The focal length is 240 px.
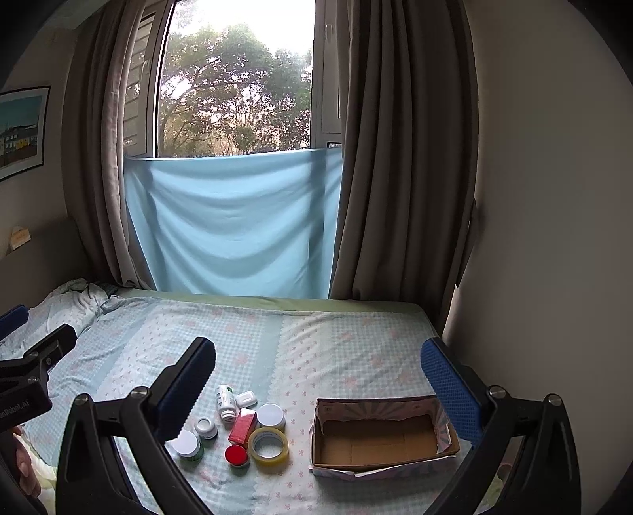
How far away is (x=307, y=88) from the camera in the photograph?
0.89m

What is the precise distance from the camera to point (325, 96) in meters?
0.88

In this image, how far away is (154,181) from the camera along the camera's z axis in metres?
1.03

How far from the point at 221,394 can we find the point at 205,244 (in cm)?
85.3

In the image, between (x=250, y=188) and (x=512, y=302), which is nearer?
(x=512, y=302)

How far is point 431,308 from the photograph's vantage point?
3.403ft

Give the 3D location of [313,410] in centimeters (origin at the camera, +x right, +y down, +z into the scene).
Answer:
(-1.0, 37.5, 58.0)

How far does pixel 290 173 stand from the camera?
3.397 feet

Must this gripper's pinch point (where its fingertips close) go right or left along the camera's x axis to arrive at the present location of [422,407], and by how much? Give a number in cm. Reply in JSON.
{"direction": "right", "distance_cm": 26.7}

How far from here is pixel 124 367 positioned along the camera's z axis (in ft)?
1.99

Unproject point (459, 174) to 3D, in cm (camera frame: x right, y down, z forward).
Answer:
(55.7, -37.8, 77.7)

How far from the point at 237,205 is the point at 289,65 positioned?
2.445 ft

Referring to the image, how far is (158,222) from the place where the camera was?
3.697 ft

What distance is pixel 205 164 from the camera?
3.314 feet

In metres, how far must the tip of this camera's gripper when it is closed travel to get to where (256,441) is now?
0.54

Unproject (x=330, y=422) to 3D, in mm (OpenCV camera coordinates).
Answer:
(35, 385, 535)

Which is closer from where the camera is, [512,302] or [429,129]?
[512,302]

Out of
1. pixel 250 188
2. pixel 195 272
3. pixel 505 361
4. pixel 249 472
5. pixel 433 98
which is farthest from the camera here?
pixel 195 272

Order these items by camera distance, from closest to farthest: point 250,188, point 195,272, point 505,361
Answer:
point 505,361 < point 250,188 < point 195,272

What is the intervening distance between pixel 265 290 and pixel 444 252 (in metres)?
0.91

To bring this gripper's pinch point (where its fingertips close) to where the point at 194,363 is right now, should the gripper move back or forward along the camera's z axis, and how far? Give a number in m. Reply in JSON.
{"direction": "back", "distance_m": 0.041}

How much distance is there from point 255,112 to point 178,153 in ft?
1.51

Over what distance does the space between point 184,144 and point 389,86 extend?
100.3 cm

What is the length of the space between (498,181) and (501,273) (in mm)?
329

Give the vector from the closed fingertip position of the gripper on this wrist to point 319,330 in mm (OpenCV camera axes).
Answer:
(8, 179, 737)

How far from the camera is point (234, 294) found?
1307mm

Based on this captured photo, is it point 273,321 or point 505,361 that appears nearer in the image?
point 505,361
